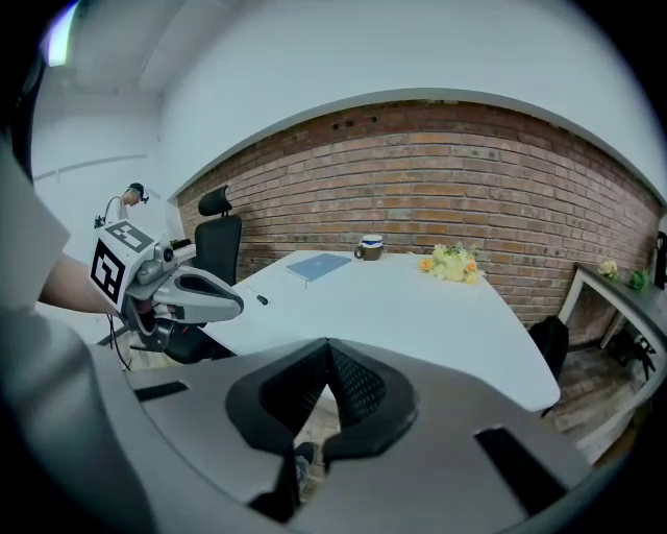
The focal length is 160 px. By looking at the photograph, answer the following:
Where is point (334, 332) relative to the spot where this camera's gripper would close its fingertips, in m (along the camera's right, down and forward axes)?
(0.013, 0.080, 0.181)

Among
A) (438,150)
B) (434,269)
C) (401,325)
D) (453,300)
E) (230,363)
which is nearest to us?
(230,363)

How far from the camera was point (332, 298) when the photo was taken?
0.394m

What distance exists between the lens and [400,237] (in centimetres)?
73.4

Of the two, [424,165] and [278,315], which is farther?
[424,165]

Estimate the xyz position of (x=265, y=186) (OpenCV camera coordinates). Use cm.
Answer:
(-43.5, -50.8, 94.2)

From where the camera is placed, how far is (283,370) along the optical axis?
0.066 metres

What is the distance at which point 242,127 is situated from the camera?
701mm

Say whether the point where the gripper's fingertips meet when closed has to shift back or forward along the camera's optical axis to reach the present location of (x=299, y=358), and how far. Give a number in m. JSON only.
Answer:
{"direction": "back", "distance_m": 0.025}

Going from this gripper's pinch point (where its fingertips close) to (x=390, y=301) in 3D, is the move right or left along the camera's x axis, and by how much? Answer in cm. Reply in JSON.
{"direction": "right", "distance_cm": 14.7}

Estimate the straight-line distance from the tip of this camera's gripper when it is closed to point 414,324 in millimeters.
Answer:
249

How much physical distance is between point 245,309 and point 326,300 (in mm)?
214

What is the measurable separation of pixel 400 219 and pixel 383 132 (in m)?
0.422

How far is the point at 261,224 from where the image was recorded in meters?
1.065

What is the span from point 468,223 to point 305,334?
805 mm

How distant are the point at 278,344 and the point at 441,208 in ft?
2.621

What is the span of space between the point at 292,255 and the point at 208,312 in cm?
63.5

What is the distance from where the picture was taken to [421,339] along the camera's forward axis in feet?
0.789

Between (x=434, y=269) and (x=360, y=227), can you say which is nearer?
(x=434, y=269)

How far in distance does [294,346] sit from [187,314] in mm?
150

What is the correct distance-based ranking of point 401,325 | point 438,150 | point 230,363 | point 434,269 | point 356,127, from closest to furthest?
point 230,363, point 401,325, point 434,269, point 438,150, point 356,127

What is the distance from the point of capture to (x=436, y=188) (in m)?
0.592

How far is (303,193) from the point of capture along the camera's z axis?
85.6 cm

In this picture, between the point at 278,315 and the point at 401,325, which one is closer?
the point at 401,325

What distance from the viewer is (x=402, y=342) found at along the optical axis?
0.794 feet

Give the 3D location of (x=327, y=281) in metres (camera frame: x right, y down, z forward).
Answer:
(-0.010, 0.057, 0.486)

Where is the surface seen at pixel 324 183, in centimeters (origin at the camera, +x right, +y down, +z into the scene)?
(-3.4, -42.6, 79.0)
